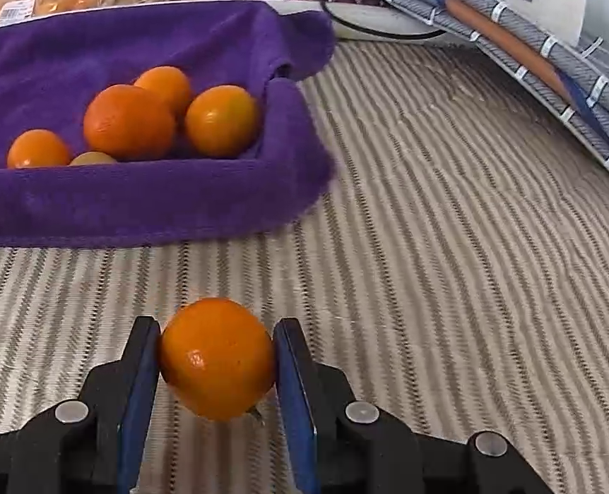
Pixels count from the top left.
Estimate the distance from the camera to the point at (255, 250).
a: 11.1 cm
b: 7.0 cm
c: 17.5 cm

c

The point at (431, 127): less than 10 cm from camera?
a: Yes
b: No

b

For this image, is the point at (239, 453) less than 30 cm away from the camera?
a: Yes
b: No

a

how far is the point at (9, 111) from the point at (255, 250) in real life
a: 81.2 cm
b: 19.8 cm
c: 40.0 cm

b

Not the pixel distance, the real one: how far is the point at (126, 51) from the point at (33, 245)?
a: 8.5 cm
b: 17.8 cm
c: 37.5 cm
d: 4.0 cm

b

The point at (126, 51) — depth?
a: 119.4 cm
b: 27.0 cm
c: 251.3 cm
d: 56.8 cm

b

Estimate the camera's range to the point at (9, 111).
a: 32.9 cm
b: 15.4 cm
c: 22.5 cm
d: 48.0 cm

c

